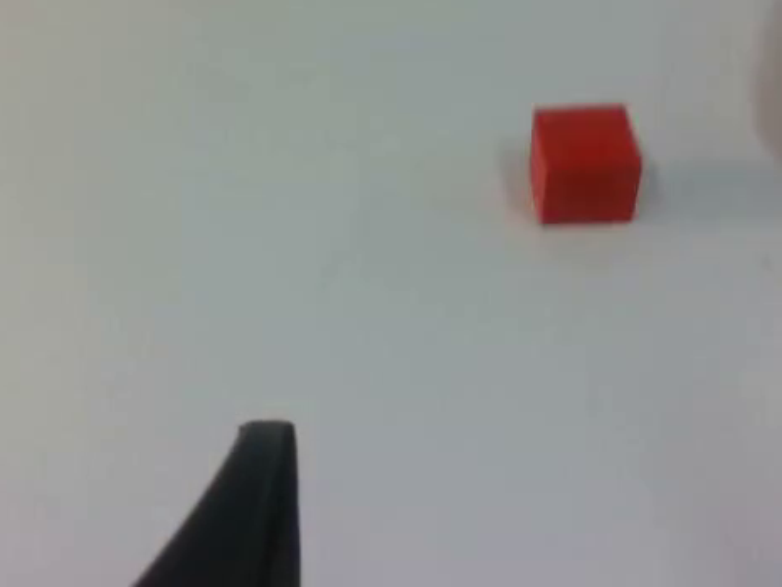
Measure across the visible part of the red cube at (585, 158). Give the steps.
Actual size: about 6.2 cm
Edge pixels: (583, 107), (588, 221)
Size in pixels = sqrt((588 - 583)^2 + (221 - 107)^2) = 114 px
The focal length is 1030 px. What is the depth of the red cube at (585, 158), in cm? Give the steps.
Distance = focal length * actual size / size in pixels = 1030 * 6.2 / 114 = 56.0 cm
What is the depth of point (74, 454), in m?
0.483
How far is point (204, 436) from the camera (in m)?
0.485
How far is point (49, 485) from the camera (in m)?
0.472
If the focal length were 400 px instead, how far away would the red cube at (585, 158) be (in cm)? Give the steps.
Distance = focal length * actual size / size in pixels = 400 * 6.2 / 114 = 21.8 cm
